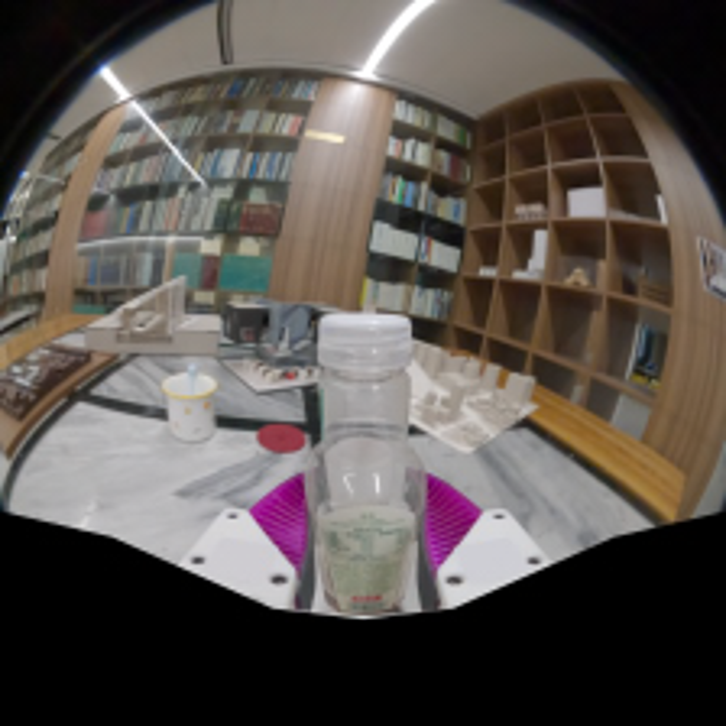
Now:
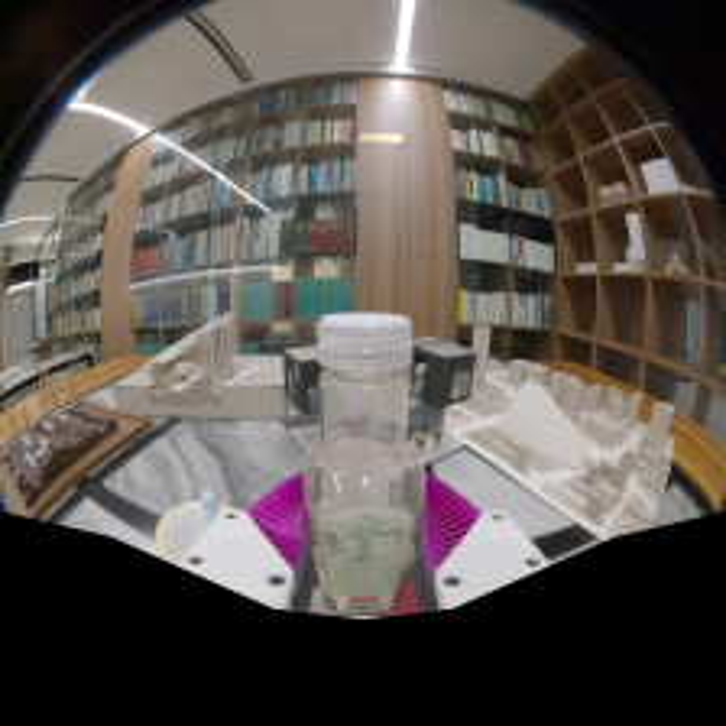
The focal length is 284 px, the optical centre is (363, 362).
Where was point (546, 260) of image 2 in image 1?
[450, 261]
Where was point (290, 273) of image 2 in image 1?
[218, 248]
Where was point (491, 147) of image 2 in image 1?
[423, 157]
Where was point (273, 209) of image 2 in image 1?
[215, 188]
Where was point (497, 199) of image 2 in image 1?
[415, 203]
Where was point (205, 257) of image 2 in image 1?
[148, 226]
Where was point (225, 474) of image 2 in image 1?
hidden
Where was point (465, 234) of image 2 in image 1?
[377, 231]
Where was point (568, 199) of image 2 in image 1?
[486, 211]
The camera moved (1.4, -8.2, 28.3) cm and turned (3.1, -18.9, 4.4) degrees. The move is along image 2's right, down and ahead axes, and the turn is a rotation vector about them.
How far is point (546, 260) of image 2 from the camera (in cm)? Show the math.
In image 1: (450, 261)
Lens distortion: too large to triangulate
Estimated depth: about 189.2 cm
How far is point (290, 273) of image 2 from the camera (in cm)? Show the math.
In image 1: (218, 248)
Lens distortion: too large to triangulate
Estimated depth: about 205.7 cm
